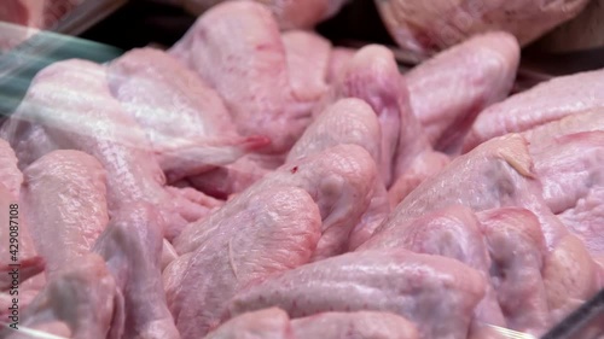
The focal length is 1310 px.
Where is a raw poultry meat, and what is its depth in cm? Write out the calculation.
Location: (326, 188)
Edge pixels: (174, 241), (375, 176)
Apparent size = sqrt((375 - 174)**2 + (241 - 176)**2) = 211 px
Real size ~ 10.0 cm
Distance = focal length * real size / apparent size = 1310 * 10.0 / 211 = 62.1 cm
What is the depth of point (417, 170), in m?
0.737
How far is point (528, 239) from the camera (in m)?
0.553
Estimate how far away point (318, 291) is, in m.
0.528
